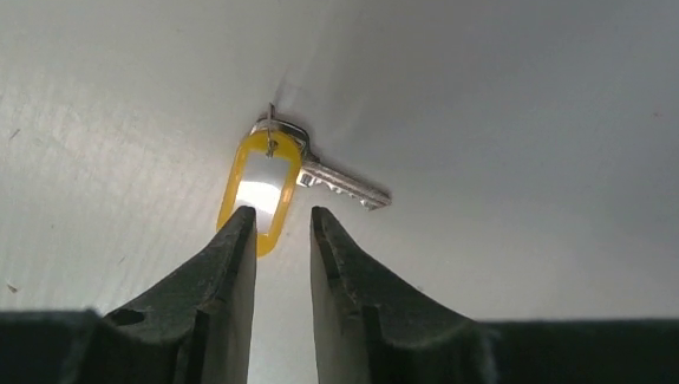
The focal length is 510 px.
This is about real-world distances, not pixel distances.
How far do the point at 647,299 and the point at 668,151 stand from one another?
5.7 centimetres

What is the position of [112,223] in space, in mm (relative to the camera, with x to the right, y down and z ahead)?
(-82, 12, 177)

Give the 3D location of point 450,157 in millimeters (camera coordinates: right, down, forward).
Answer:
(36, -12, 172)

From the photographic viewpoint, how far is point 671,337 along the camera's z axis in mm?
36

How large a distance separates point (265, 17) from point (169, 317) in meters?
0.107

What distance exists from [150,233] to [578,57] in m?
0.153

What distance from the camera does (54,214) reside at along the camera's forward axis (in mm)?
174

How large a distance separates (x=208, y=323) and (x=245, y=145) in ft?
0.328

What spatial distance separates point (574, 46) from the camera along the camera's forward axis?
6.28 inches

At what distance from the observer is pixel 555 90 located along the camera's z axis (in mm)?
165

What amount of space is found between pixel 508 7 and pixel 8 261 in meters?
0.195

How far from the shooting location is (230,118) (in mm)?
163

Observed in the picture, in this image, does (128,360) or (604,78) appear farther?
(604,78)

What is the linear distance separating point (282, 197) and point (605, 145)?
0.106 metres

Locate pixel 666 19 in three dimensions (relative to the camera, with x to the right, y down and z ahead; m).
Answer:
(0.097, -0.052, 0.158)

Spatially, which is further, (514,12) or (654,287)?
(654,287)

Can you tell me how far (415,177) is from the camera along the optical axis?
0.573 ft

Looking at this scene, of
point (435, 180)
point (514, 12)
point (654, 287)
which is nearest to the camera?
point (514, 12)

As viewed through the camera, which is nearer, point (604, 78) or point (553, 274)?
point (604, 78)

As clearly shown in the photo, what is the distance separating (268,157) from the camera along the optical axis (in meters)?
0.163

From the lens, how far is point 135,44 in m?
0.152

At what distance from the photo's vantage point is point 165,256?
183 millimetres

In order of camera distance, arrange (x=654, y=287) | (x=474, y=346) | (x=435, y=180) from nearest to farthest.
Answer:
(x=474, y=346) → (x=435, y=180) → (x=654, y=287)
